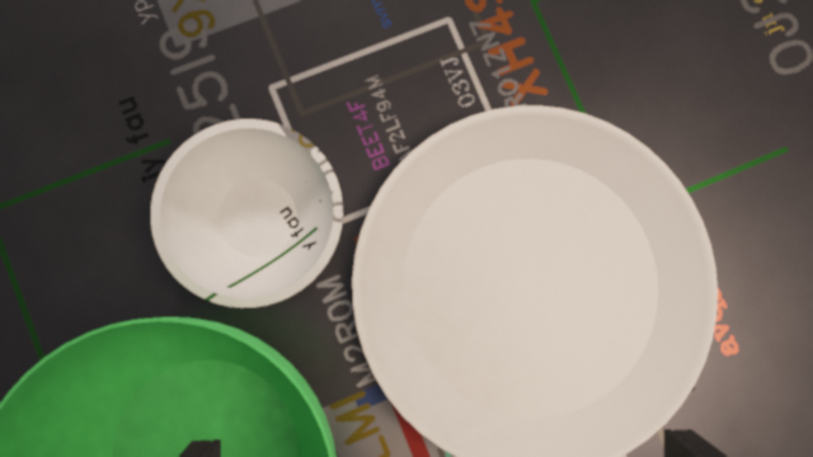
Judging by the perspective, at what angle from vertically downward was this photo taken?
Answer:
6°
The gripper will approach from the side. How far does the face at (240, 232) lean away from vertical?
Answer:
90°
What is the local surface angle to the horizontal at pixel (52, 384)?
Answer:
80°
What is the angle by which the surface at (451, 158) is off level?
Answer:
25°
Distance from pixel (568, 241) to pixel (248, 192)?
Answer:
6 in
